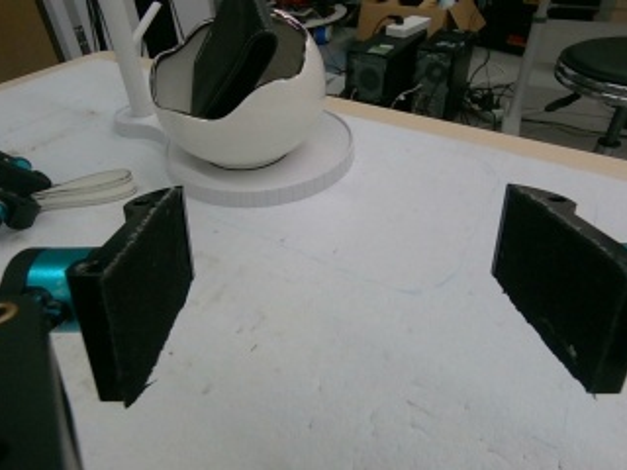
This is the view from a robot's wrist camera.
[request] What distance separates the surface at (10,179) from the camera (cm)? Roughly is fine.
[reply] 32
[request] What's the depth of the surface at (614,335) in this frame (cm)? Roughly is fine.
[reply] 7
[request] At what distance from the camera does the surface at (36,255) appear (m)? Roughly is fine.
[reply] 0.08
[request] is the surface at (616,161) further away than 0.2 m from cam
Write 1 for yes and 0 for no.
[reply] 1
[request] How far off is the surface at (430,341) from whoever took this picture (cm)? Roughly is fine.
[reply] 23
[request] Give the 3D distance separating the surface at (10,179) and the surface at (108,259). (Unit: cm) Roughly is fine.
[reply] 31
